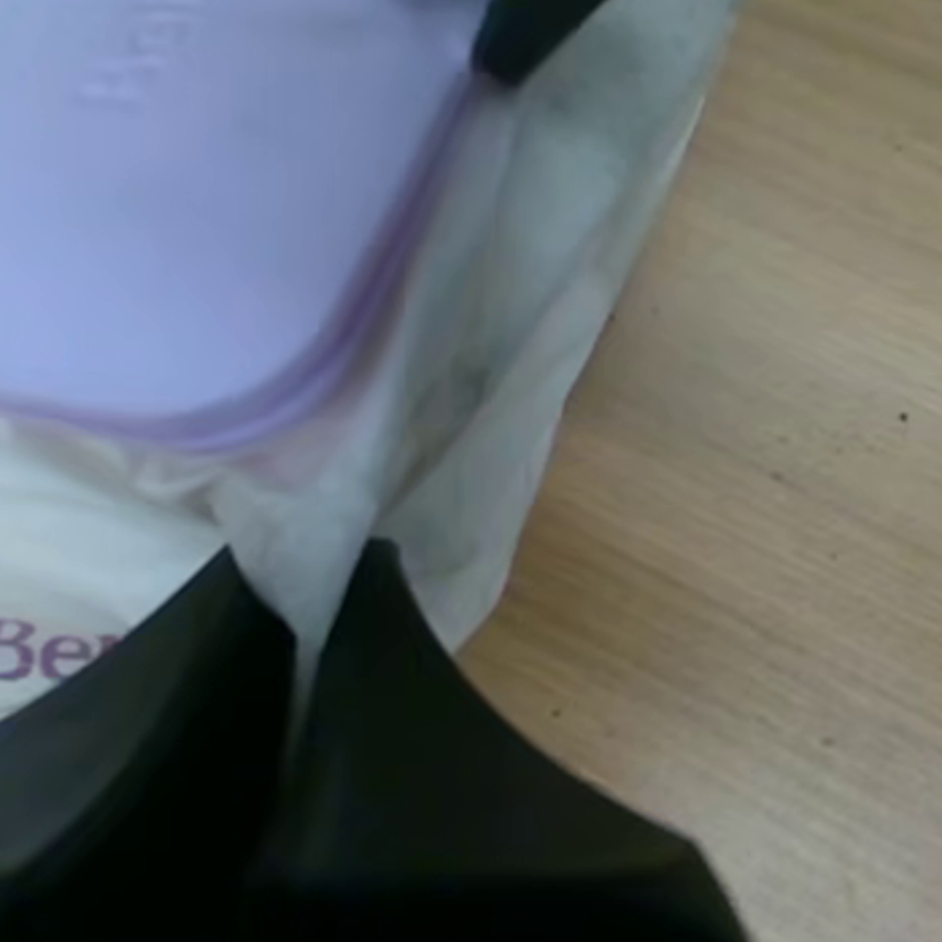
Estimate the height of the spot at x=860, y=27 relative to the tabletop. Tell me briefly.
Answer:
Its height is 0.000 m.
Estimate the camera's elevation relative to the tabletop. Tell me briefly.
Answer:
It's 0.173 m up.
